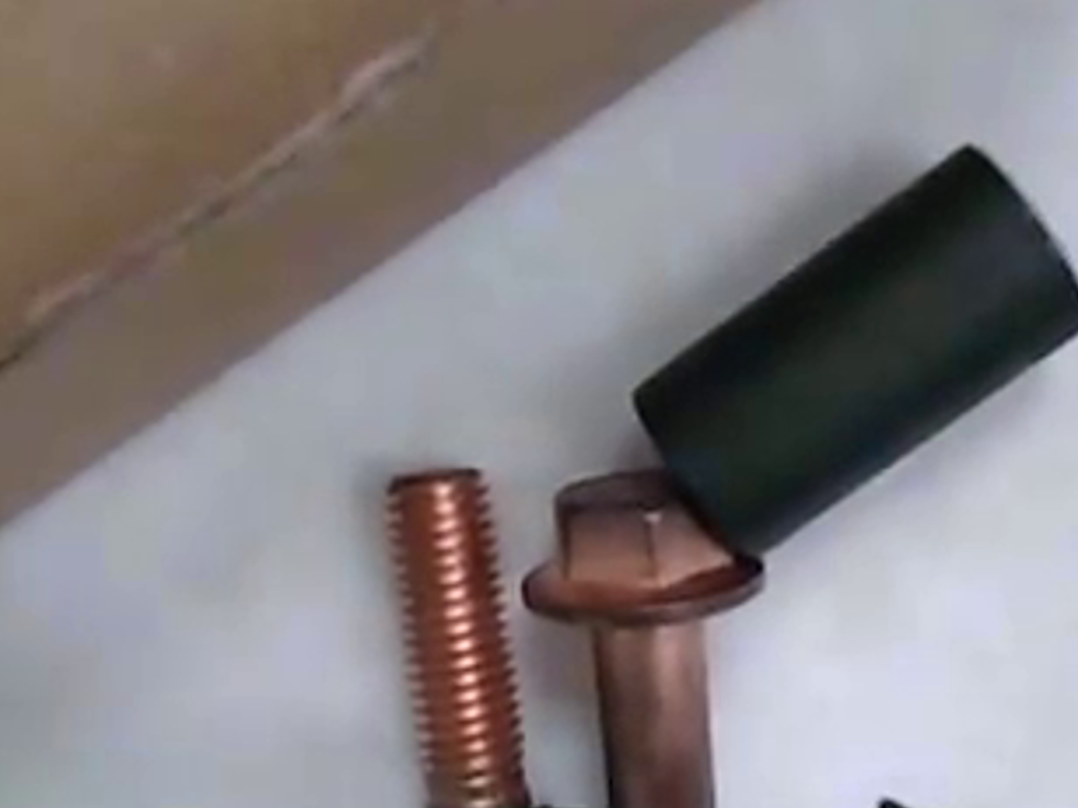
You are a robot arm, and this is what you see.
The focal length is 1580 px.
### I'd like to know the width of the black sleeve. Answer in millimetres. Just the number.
18

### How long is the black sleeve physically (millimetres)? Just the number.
36

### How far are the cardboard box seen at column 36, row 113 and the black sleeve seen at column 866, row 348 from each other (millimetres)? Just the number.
82

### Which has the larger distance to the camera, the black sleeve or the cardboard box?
cardboard box

